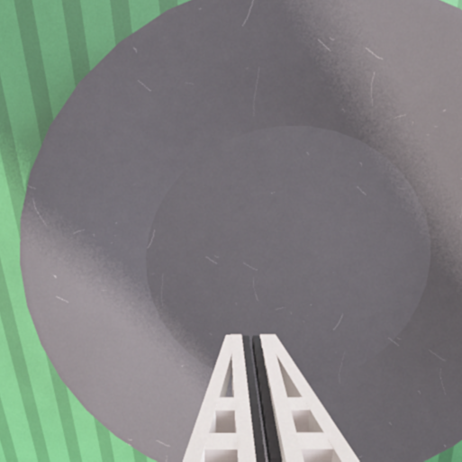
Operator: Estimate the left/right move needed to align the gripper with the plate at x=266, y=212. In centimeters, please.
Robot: right: 1.2 centimeters
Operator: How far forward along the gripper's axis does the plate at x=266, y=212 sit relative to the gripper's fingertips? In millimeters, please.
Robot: 60 millimeters
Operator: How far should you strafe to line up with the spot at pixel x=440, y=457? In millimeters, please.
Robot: right: 120 millimeters
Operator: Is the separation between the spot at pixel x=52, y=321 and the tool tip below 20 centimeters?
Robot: yes
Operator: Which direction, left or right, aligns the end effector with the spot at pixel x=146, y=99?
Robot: left
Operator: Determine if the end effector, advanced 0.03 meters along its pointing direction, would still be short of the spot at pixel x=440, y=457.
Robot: yes
